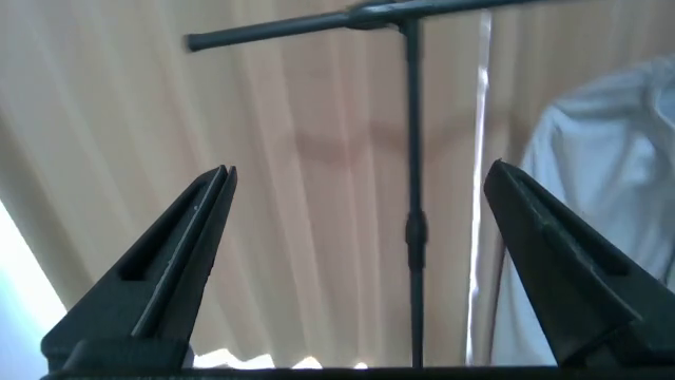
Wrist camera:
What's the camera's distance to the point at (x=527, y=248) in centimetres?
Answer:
12.2 centimeters
